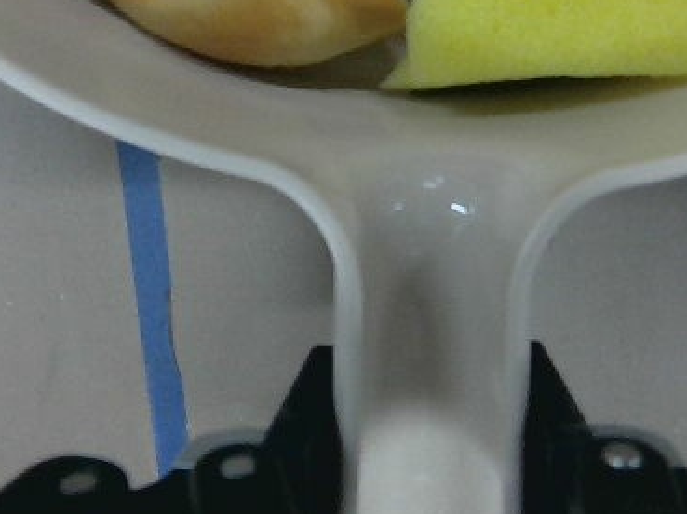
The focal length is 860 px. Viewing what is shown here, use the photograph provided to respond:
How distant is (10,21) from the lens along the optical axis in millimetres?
132

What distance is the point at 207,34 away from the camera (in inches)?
5.93

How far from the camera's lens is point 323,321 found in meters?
0.228

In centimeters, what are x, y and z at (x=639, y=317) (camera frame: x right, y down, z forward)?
(7.7, 1.6, 22.4)

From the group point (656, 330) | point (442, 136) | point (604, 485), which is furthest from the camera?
point (656, 330)

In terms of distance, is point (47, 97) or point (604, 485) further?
point (47, 97)

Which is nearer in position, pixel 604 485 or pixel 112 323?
pixel 604 485

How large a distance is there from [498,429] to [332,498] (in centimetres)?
2.7

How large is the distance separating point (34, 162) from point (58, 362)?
0.177 feet

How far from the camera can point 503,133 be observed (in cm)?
14.4

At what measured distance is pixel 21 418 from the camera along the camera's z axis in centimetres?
23.8

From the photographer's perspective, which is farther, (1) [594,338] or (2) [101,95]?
(1) [594,338]

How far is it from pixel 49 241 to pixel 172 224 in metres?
0.032

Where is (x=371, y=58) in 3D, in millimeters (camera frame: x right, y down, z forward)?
(6, -39, 168)

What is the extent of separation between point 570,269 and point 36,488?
0.154 m

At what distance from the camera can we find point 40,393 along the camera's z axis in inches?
9.28

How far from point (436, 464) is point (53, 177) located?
0.135 meters

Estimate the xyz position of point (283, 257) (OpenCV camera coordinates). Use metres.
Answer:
(-0.015, 0.000, 0.224)

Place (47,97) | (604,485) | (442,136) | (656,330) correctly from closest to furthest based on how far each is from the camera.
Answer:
(604,485)
(47,97)
(442,136)
(656,330)

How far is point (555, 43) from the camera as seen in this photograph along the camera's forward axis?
0.442ft

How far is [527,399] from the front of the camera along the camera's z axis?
0.131 meters

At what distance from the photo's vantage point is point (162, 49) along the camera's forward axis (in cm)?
15.7

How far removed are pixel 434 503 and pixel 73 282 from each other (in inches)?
5.20
